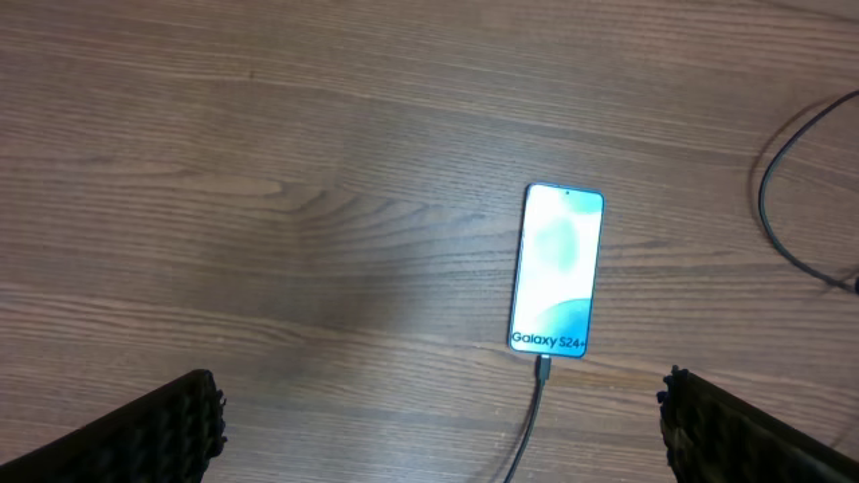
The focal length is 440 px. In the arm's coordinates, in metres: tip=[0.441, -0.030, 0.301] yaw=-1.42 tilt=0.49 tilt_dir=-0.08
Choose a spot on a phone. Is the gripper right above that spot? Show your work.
Phone: pixel (561, 220)
Where the gripper would land: (388, 286)
Error right in the image ≈ 0.160 m
Error up in the image ≈ 0.062 m
Image right, in the arm's axes = (cos(yaw), sin(yaw)) = (cos(-1.42), sin(-1.42)) = (0.150, -0.989)
Image up, in the arm's axes = (-sin(yaw), cos(yaw)) = (0.989, 0.150)
Move = error right × image right + error up × image up = 0.160 × (0.150, -0.989) + 0.062 × (0.989, 0.150) = (0.085, -0.149) m
Goal = tip + move = (0.441, -0.030) + (0.085, -0.149) = (0.526, -0.179) m
Distance to move = √(0.085² + (-0.149)²) = 0.172 m
Lined up (within 0.02 m)? 0.172 ≥ 0.02, so no
